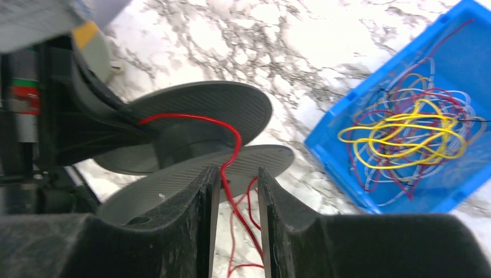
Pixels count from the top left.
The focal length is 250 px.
Which way should I jog the tool to line it up with the perforated flange located at (x=145, y=193), left or right? Aligning the TCP with the perforated flange located at (x=145, y=193) requires a shift to the left.
What forward distance along the tool axis separates the fingertips from the perforated flange located at (x=145, y=193)? The gripper's remaining advance to be level with the perforated flange located at (x=145, y=193) is 8 mm.
Would a move to the left bring the gripper in line with the blue bin located at (x=462, y=54)? Write 1 for yes and 0 for no. 0
400 mm forward along the gripper axis — would that still leave it short of the blue bin located at (x=462, y=54)? Write 1 for yes and 0 for no. 0
